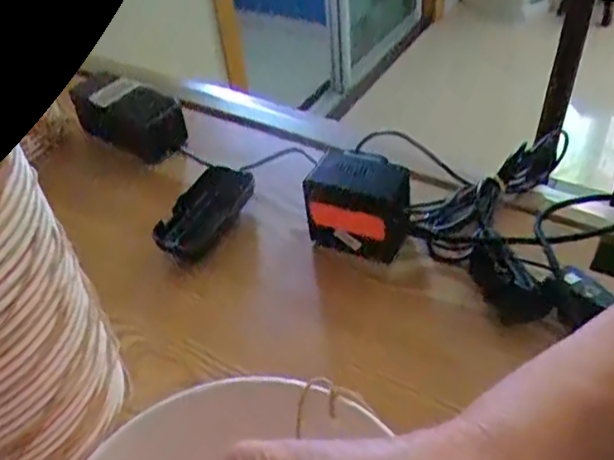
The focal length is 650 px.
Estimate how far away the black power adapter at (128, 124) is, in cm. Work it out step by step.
Edge pixels: (72, 87), (184, 144)
Actual span ≈ 13.6 cm
Span in the image = √((184 − 72)² + (144 − 87)²) = 126 px
Depth = focal length × actual span / span in the image = 650 × 13.6 / 126 = 70.2 cm
